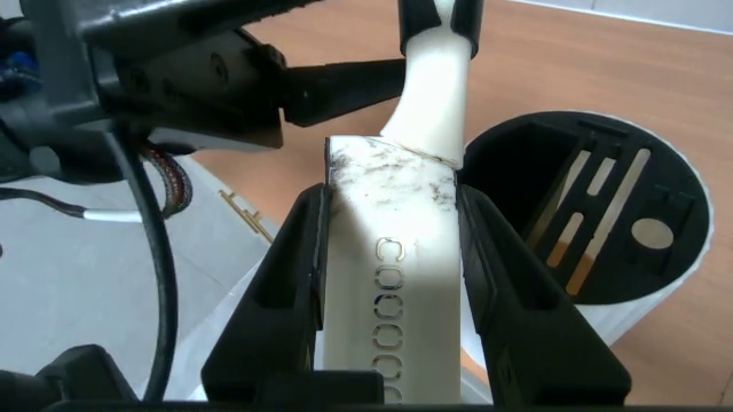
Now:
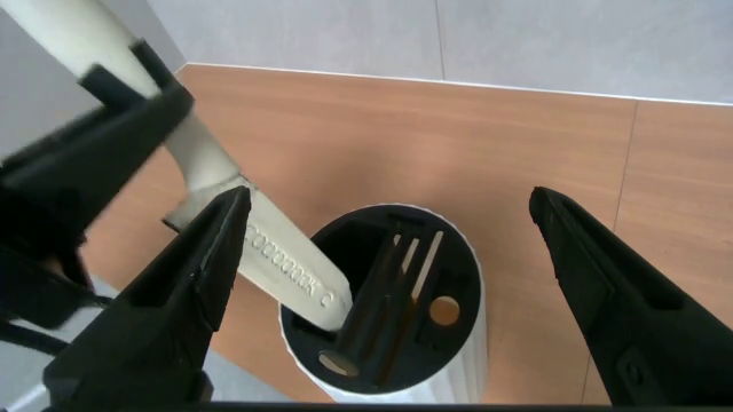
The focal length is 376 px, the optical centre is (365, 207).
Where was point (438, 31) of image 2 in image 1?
out of view
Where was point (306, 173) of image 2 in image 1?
hidden
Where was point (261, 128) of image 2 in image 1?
[370, 42]
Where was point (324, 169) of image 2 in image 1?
hidden
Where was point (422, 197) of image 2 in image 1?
hidden
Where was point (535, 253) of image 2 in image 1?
hidden
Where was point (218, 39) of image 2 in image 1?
out of view
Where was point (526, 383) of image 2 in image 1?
[661, 346]
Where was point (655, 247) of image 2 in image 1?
out of view
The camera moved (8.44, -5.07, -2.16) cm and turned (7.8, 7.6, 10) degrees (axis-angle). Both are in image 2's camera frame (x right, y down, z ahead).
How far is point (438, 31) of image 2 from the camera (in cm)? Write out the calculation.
Match in image 1: out of view, so can't triangulate
Depth by eye: about 61.8 cm
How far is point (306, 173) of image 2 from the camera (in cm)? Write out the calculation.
Match in image 1: hidden, so can't triangulate
Depth by eye: about 69.5 cm
